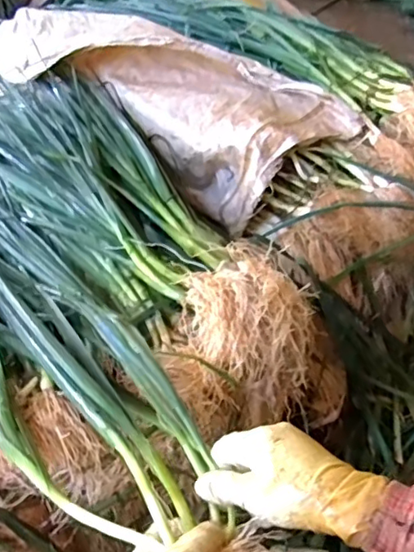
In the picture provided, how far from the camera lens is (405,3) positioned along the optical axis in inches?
72.68

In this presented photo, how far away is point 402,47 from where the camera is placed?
70.50 inches

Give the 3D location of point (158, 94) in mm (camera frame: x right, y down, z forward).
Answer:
(-63, -232, 726)

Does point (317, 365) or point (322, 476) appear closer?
point (322, 476)

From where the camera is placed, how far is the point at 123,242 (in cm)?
59.6

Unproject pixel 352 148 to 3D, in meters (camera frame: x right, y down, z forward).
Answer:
(0.188, -0.164, 0.728)

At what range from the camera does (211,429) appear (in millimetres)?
552

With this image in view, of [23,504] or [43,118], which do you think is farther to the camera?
[43,118]

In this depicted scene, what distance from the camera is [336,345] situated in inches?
26.96

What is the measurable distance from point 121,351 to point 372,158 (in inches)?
16.54

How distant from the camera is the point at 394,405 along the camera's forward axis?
32.19 inches

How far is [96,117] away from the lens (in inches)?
28.02

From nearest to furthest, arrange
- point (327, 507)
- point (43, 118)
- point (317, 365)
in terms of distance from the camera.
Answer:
point (327, 507), point (317, 365), point (43, 118)

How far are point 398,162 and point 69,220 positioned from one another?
412 millimetres

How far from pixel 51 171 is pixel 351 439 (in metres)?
0.561

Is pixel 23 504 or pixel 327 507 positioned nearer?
pixel 327 507

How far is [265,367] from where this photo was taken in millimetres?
537

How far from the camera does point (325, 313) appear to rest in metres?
0.659

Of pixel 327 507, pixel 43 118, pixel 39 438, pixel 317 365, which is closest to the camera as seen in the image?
pixel 327 507

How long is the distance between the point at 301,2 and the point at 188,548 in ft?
6.440

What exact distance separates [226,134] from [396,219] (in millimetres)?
232

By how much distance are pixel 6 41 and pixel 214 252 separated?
1.501ft

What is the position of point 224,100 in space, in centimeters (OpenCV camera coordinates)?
(2.2, -22.0, 71.2)
